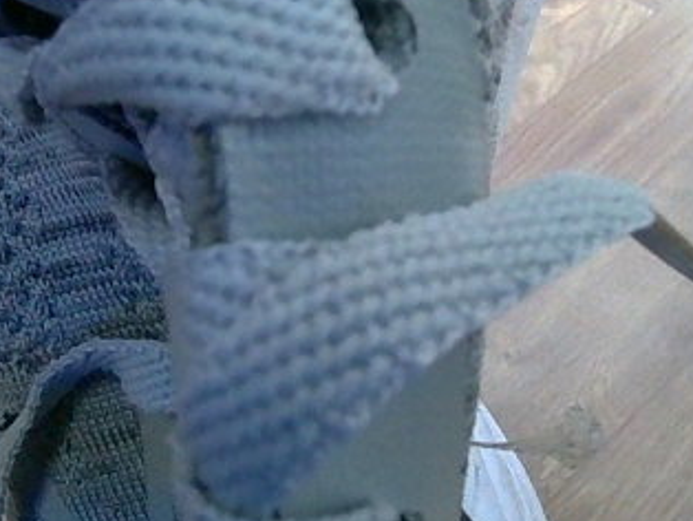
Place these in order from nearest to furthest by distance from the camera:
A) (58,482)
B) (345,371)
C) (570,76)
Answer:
(345,371) → (58,482) → (570,76)

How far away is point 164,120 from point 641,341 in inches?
24.59

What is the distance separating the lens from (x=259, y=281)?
60 millimetres

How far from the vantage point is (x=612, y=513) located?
571 millimetres

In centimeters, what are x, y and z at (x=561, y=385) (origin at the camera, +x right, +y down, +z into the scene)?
(14.8, 8.7, 62.7)

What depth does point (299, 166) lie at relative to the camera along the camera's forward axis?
0.062 metres

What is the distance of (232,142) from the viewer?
2.39 inches

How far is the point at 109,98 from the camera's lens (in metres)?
0.062

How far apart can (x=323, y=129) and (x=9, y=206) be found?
0.176 feet

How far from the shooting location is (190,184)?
0.203ft

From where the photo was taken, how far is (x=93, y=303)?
0.101 meters

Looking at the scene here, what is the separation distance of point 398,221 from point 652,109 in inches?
30.22

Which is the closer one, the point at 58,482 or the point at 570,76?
the point at 58,482

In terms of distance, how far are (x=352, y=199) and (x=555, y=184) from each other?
0.053 feet

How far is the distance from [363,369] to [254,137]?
18 mm

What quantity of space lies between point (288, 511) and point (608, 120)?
76.4 centimetres

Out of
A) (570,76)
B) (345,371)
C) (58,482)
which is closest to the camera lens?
(345,371)

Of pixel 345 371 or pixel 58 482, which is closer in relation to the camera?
pixel 345 371

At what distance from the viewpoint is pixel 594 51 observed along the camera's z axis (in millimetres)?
824

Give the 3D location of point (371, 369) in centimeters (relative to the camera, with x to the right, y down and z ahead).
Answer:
(0.2, 0.7, 5.9)

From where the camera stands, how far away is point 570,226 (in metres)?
0.066

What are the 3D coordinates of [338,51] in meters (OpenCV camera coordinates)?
(-0.001, -0.015, 0.062)
